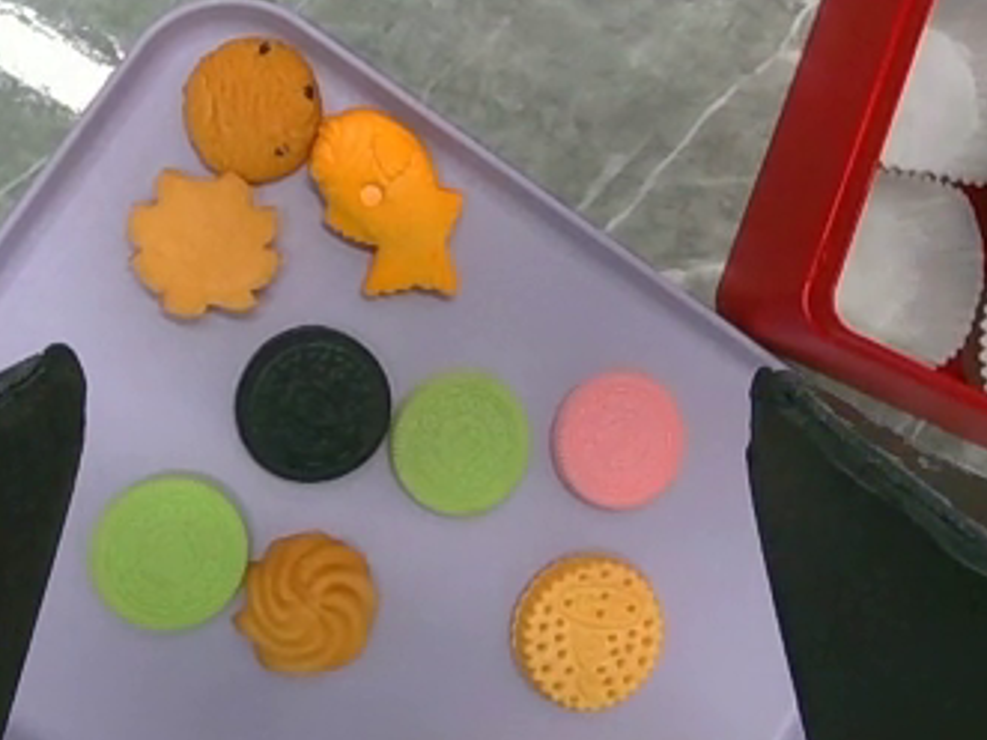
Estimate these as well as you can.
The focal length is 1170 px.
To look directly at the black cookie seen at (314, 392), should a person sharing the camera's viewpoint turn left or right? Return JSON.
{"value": "left"}
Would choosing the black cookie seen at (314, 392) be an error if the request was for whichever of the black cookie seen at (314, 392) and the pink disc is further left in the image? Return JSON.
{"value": "no"}
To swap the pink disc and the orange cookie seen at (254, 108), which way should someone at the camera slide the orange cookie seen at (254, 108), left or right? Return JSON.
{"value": "right"}
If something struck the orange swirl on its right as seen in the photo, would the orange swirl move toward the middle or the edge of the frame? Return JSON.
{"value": "the edge"}
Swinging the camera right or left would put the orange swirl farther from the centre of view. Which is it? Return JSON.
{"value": "right"}
